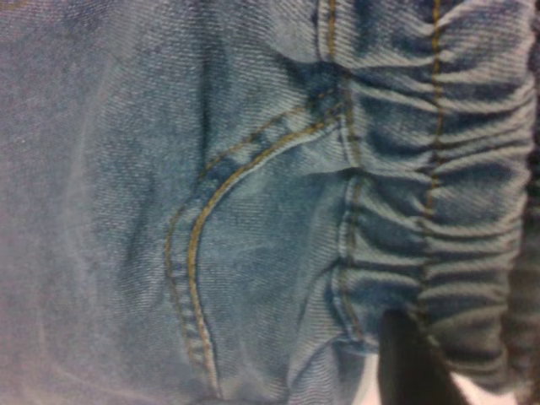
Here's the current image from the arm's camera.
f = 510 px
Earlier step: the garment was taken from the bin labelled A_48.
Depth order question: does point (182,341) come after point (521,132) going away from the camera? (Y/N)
Y
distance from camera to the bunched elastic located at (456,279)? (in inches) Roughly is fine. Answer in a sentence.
The depth is 5 inches.
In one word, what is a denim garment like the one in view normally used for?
Wearing
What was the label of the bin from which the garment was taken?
A_48
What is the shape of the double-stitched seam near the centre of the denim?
A curved arc
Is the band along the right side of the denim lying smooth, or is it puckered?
The band is puckered into many small folds.
